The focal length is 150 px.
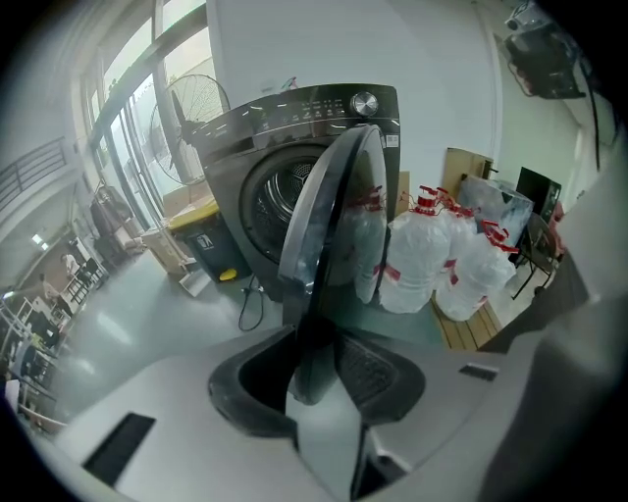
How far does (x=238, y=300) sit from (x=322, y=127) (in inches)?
38.52

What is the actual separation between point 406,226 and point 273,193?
1.536 ft

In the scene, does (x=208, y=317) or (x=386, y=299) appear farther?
(x=208, y=317)

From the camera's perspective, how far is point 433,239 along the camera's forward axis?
0.423 metres

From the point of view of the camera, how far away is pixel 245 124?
0.298 m

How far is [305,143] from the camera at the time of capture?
0.335 metres

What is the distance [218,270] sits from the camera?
966mm

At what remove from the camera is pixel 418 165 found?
88.3cm

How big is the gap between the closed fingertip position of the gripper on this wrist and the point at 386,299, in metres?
0.664

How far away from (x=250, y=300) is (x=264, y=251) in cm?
44.4

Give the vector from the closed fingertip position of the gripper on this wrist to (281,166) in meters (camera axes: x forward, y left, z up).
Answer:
(0.273, 0.099, 0.303)

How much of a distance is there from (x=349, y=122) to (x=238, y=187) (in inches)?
14.54

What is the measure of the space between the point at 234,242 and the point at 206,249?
190 mm

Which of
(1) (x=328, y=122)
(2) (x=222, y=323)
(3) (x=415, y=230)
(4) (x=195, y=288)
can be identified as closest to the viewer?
(1) (x=328, y=122)

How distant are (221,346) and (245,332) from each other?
81.0 centimetres

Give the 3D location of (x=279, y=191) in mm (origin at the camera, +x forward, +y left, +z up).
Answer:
(454, 110, 200)

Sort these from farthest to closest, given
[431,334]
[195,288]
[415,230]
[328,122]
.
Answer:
[195,288] > [431,334] > [415,230] > [328,122]

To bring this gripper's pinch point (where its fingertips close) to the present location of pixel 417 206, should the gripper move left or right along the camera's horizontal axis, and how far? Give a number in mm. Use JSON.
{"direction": "right", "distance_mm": 364}

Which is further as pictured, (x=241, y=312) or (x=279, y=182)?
(x=241, y=312)

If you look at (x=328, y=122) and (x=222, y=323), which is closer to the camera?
(x=328, y=122)

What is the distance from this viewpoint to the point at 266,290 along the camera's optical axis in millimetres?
769

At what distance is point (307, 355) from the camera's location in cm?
9.5

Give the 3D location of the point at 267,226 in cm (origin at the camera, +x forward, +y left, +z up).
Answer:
(53.4, 17.0, 9.7)

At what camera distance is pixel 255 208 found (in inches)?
18.82

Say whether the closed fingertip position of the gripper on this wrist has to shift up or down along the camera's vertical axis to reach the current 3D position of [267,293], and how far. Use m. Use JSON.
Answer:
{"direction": "down", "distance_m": 0.173}

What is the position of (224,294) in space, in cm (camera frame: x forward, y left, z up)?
(91.9, 61.7, -29.0)

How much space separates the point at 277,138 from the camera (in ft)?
1.066
